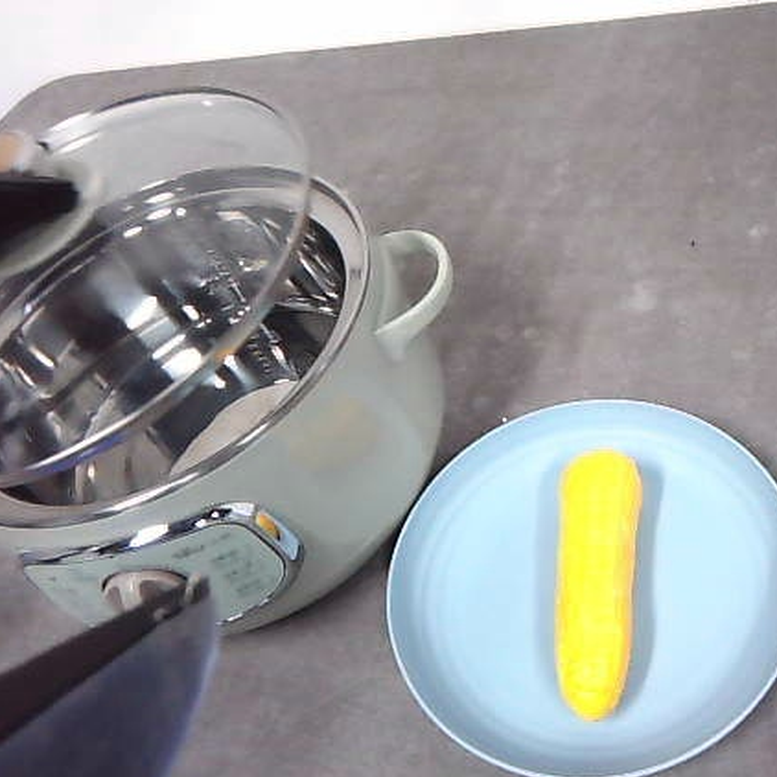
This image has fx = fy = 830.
Input: Of the lid at column 111, row 277 and the open steamer at column 350, row 444, which one is farther from the camera?
Output: lid
Input: Judging from the image, how far is the lid at column 111, row 277 from the plate at column 698, row 628, in inches? No need to be exact. Number only.
Output: 15
Input: Tell me how far into the scene the corn at column 601, row 580 sits, measured from the camera. Give it in inches. No need to be exact. Number only.
Output: 15
Input: In the real world, how long is the corn at column 601, row 580, in inches? No need to be exact. Number only.
Output: 5
